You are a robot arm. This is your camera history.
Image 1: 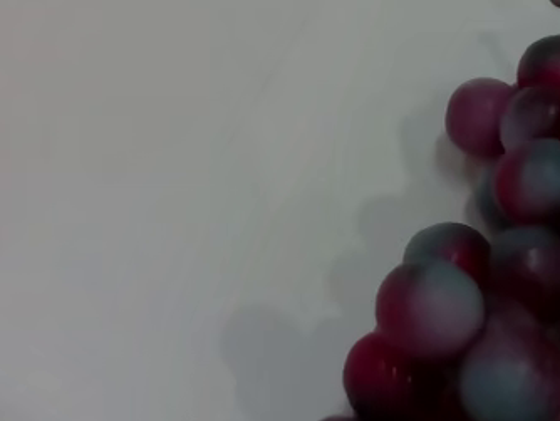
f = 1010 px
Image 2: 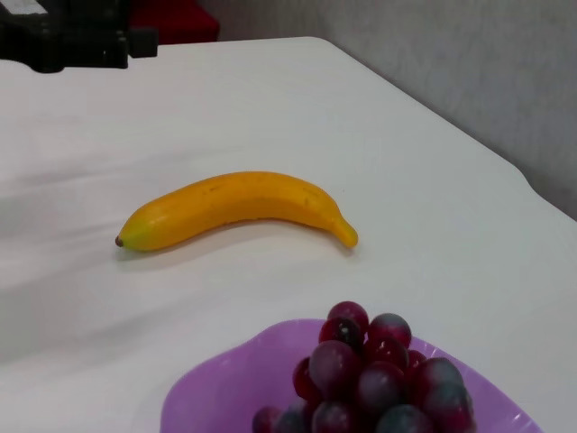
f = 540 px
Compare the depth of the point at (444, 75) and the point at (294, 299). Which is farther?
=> The point at (444, 75).
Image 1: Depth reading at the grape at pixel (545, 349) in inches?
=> 6.3 inches.
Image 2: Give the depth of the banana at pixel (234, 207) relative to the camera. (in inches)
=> 18.1 inches.
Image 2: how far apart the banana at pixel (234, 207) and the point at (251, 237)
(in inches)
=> 1.2 inches.
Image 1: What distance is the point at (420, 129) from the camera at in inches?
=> 8.9 inches.
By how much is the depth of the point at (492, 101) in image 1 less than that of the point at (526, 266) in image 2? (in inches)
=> 11.7 inches.
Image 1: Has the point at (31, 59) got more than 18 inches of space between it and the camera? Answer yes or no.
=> No.
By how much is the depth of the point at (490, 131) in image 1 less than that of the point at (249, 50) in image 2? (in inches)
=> 23.3 inches.
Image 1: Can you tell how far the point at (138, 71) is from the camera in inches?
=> 9.1 inches.
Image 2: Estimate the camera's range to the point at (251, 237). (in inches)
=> 18.4 inches.
